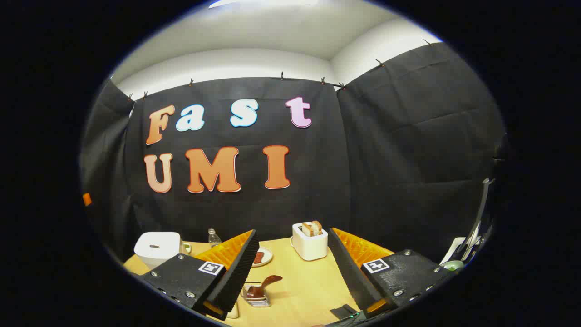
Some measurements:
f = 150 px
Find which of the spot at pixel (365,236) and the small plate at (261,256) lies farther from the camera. spot at pixel (365,236)
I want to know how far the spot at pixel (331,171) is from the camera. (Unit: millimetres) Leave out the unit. 1038
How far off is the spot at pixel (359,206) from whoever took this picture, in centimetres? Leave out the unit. 94.5
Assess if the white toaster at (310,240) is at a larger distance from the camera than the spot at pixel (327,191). No.
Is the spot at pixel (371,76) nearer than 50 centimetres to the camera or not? No.
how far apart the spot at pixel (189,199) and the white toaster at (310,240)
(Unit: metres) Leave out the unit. 0.793
